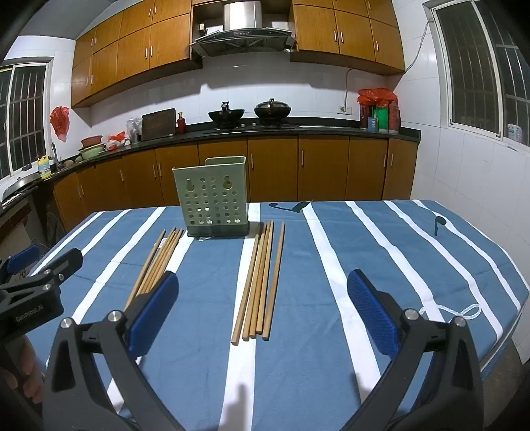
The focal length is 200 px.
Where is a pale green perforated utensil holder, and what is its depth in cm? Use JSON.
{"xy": [212, 190], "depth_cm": 35.5}
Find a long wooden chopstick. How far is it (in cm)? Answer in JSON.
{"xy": [271, 229], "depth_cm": 40.4}
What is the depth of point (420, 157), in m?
1.41
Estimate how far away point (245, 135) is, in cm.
141.0
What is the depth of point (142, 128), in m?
1.77
